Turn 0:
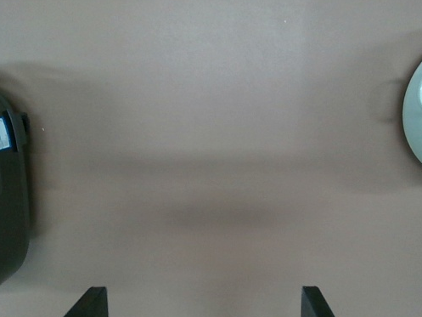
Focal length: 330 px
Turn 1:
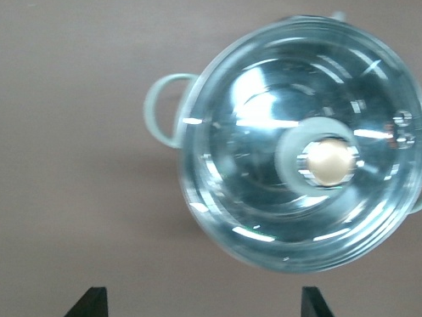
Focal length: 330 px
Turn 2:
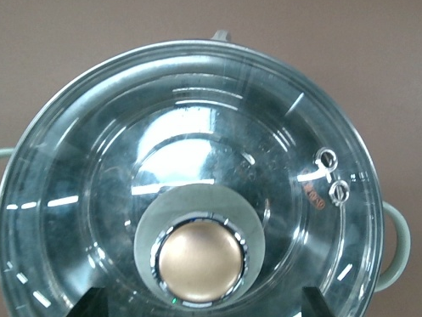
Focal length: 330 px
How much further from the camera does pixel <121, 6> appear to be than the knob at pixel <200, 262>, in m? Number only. 0.190
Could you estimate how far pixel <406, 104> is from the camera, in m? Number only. 0.351
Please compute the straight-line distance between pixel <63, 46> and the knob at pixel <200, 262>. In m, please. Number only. 0.282
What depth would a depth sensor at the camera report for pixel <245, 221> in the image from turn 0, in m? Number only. 0.589
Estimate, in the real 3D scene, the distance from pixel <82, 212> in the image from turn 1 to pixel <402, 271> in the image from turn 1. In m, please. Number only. 0.477
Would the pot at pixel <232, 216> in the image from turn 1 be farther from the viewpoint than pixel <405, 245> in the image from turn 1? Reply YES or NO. NO
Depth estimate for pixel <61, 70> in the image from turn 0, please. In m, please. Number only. 0.556
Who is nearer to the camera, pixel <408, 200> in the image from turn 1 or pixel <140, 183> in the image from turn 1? pixel <408, 200> in the image from turn 1
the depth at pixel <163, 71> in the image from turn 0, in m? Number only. 0.547
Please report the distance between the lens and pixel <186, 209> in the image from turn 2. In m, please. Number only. 0.162
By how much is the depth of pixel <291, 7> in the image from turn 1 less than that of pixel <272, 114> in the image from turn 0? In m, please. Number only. 0.135
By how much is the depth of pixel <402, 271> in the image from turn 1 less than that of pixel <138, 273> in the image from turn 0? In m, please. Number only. 0.140
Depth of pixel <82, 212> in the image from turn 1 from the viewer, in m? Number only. 0.452
